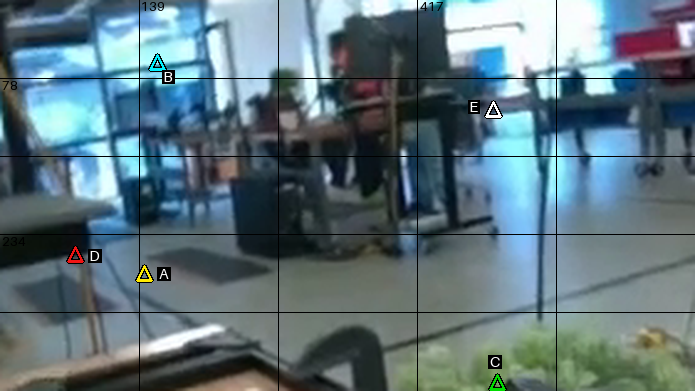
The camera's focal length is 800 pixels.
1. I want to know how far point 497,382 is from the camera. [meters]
0.35
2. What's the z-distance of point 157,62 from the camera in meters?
5.08
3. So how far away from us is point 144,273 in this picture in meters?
4.64
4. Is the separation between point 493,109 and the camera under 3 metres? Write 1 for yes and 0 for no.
0
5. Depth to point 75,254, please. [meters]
1.07
